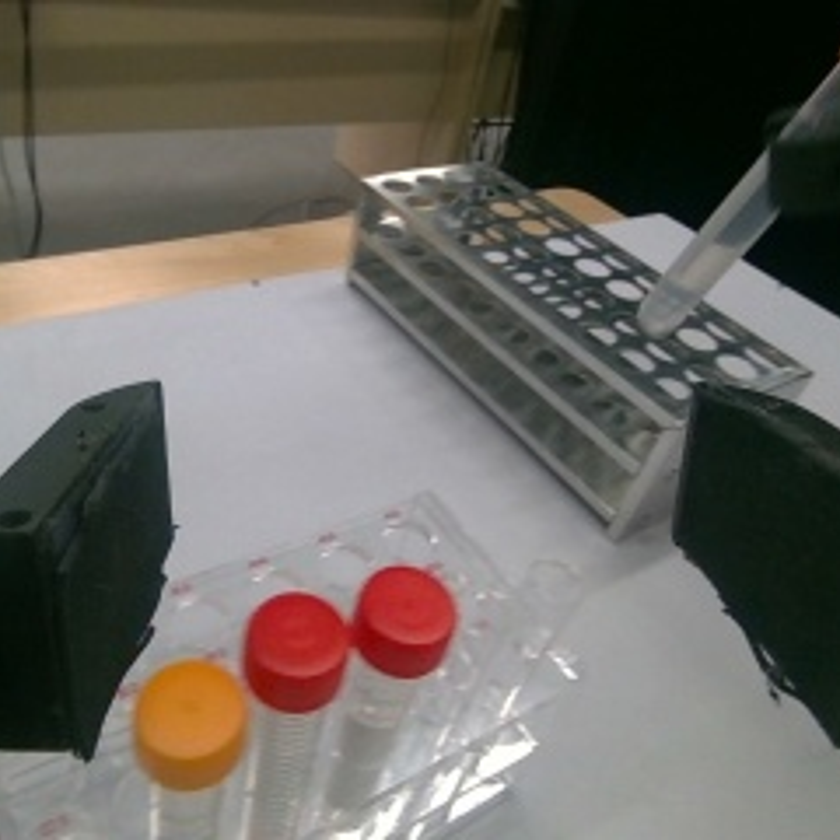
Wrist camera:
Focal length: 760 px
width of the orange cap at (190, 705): 1.9 centimeters.
